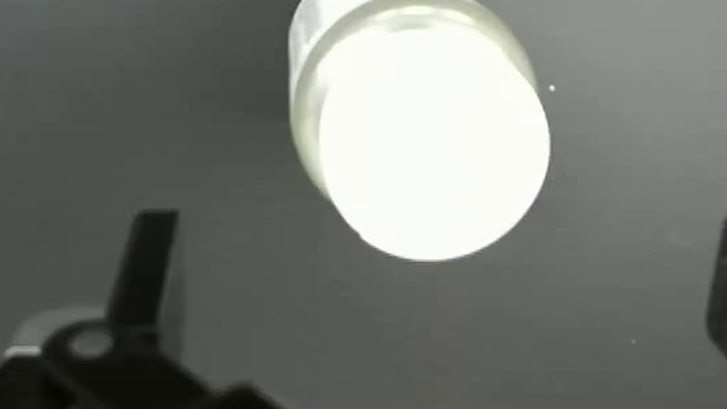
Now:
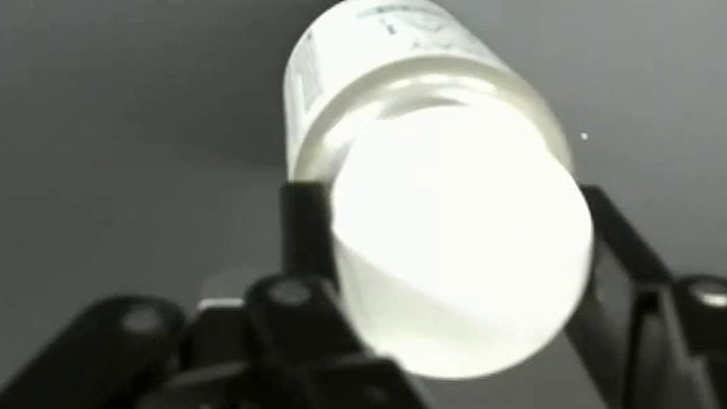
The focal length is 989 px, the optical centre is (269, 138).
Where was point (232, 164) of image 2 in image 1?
[247, 128]
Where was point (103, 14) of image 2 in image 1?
out of view
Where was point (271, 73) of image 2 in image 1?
[278, 30]
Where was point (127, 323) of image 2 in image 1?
on the gripper
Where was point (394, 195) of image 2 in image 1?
[377, 99]
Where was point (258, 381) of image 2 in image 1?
on the gripper
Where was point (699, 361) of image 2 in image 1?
on the gripper
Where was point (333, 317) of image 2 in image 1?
on the gripper
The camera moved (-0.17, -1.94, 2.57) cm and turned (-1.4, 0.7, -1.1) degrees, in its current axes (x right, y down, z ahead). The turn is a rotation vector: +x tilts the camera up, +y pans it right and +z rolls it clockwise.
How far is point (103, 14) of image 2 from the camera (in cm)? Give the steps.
Same point in image 1: out of view, so can't triangulate
Depth: about 25.0 cm
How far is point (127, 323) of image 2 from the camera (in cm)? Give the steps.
Same point in image 1: it moves with the camera, so can't triangulate
Depth: about 11.7 cm
